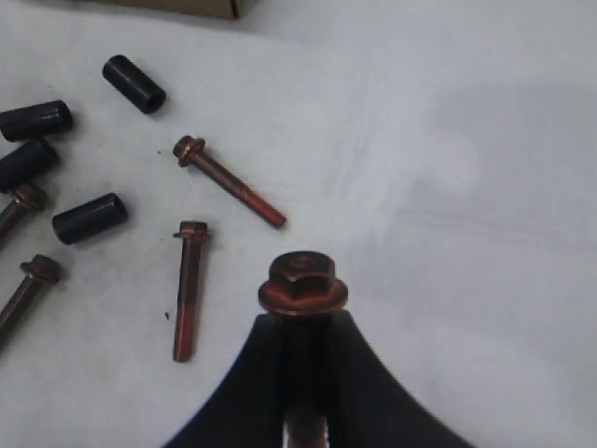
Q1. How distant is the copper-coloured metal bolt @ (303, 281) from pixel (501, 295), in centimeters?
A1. 19.0 cm

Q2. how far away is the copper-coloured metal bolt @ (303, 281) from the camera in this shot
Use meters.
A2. 0.095 m

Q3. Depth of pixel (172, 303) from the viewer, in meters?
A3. 0.254 m

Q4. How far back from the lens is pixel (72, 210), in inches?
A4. 9.7 in

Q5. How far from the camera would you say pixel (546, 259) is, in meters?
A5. 0.251 m

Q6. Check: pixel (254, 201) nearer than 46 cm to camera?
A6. yes

